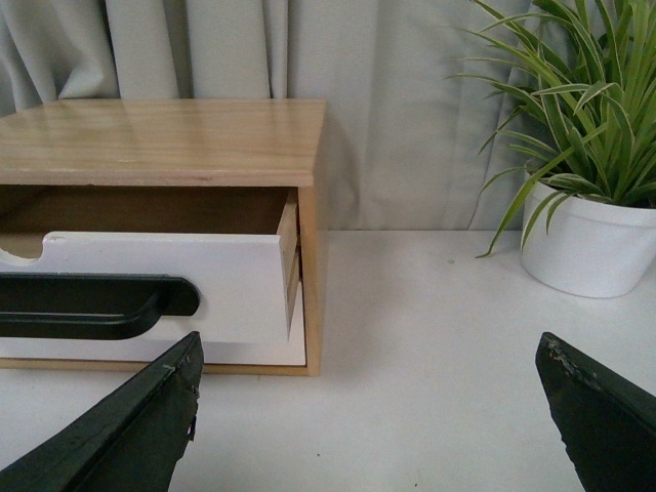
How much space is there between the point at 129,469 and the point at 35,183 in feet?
0.98

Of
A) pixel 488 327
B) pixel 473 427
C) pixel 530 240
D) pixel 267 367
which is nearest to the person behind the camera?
pixel 473 427

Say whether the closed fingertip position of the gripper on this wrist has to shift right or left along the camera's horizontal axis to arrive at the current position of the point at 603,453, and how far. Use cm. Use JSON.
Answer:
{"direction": "right", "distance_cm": 4.6}

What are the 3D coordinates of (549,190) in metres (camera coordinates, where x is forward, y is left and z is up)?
(0.452, -0.247, 0.068)

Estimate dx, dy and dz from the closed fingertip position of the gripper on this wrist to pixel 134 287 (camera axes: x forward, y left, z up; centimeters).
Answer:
(13.7, 12.1, 0.1)

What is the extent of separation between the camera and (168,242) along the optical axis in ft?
0.74

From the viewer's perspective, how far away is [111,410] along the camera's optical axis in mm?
72

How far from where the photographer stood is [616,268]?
0.46 meters

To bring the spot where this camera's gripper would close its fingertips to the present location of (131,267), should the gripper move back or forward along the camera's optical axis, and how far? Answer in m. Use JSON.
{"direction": "forward", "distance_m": 0.135}

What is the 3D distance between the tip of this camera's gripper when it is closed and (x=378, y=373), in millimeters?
309

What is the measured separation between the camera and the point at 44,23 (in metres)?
0.47

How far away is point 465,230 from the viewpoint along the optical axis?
2.080ft

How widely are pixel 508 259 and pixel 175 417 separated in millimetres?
554

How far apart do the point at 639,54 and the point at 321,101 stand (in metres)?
0.34

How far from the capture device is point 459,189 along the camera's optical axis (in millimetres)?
593

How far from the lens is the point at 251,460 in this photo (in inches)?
12.55

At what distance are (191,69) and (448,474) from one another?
0.53 m

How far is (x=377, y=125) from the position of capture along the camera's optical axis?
54.6 centimetres

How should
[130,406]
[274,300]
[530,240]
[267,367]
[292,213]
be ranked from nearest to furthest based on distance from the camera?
[130,406]
[274,300]
[292,213]
[267,367]
[530,240]

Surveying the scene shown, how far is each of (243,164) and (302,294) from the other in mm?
115

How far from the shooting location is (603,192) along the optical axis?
459 mm

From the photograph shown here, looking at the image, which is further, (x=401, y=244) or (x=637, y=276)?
(x=401, y=244)

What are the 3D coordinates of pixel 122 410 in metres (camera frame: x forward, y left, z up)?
(0.072, 0.037, -0.028)

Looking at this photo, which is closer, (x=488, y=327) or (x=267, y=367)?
(x=267, y=367)

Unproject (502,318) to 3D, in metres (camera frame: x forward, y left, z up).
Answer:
(0.463, -0.199, -0.077)

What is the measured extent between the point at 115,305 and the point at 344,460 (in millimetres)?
208
